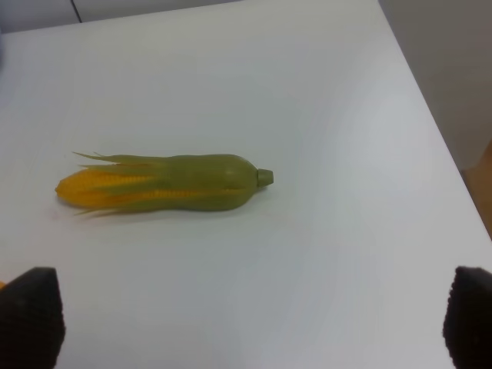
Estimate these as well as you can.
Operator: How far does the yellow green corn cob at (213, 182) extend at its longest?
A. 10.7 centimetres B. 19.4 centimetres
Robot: B.
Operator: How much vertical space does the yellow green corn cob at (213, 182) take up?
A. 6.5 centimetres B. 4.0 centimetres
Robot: B.
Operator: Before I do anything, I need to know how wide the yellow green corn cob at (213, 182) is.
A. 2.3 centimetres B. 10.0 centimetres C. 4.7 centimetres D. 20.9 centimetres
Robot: C.
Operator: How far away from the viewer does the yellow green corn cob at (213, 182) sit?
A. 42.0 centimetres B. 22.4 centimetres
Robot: A.
